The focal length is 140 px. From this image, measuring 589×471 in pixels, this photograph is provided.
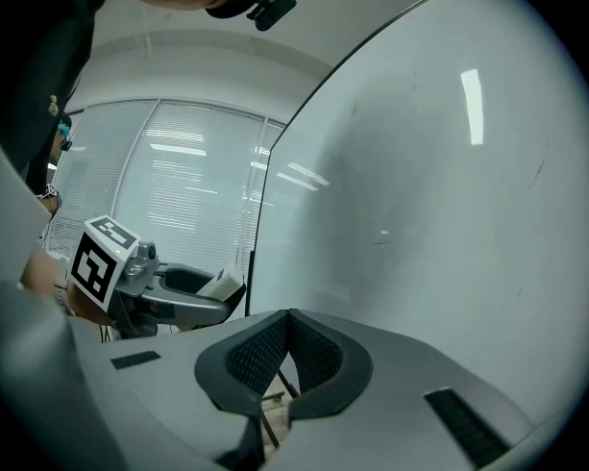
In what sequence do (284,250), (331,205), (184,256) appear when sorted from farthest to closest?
(184,256) → (284,250) → (331,205)

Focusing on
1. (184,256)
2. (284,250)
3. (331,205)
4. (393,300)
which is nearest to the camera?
(393,300)

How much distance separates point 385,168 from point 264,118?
146.4cm

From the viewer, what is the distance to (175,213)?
934mm

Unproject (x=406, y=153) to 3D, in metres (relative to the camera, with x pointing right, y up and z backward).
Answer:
(0.142, 0.103, -0.141)

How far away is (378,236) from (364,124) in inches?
7.95

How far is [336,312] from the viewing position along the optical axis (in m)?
0.211

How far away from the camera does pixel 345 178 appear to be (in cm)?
24.1

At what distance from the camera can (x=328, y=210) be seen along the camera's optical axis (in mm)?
272

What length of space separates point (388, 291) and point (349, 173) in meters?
0.195

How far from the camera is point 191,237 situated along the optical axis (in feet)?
3.253

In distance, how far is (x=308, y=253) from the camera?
0.309m

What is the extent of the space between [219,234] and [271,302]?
0.844m

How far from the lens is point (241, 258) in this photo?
1.113 metres

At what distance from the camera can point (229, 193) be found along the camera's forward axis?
3.602 feet

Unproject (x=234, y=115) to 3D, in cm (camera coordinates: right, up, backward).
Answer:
(-55.1, 110.8, -105.5)

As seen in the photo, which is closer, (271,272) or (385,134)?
(385,134)

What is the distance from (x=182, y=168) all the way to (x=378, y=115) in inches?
52.55

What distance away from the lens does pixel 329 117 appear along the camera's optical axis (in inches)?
12.01

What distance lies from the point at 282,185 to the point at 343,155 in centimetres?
29.7

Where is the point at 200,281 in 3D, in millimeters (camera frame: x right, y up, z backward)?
(-151, -74, -204)

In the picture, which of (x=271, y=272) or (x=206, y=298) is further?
(x=271, y=272)

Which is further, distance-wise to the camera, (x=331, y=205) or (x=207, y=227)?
(x=207, y=227)
